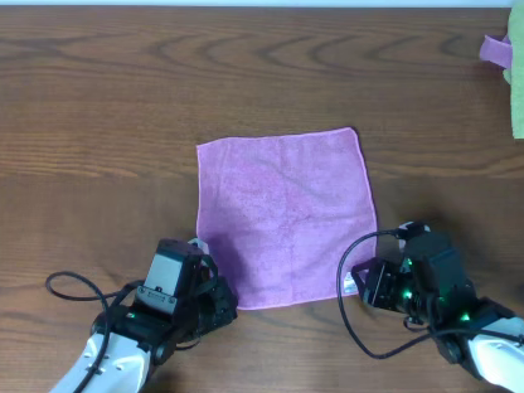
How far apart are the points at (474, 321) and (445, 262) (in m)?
0.074
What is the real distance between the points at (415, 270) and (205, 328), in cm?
29.2
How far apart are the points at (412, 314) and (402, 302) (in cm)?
2.1
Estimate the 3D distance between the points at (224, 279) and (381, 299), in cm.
21.7
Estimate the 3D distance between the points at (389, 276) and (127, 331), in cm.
36.2
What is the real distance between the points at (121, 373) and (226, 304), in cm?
22.9
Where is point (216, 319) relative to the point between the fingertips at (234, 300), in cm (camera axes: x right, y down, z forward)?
-1.4, 1.0, -10.2
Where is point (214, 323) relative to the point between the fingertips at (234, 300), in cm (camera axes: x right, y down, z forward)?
-1.6, 1.5, -10.1
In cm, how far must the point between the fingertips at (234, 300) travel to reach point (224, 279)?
10.4
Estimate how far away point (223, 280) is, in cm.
78.4
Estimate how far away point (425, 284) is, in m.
0.709
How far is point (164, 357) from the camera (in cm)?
64.0
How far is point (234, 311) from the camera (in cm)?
77.7
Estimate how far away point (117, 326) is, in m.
0.613
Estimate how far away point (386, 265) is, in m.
0.791
